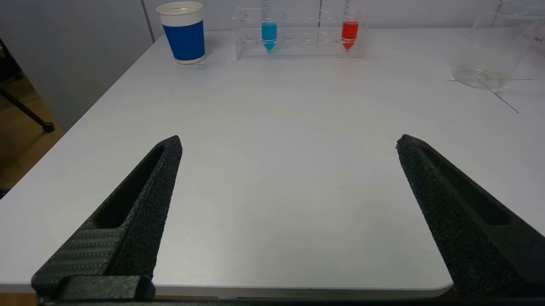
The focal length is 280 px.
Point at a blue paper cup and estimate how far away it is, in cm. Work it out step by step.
Position in the image: (180, 15)
Opposite edges: (166, 34), (203, 31)
Size in the image = √((203 - 166)² + (34 - 31)²) = 37 px
True size ≈ 6.4 cm
Distance from the camera = focal length × true size / size in the image = 280 × 6.4 / 37 = 48.4 cm
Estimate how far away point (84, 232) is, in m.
0.07
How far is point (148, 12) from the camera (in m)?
0.68
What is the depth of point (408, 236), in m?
0.23
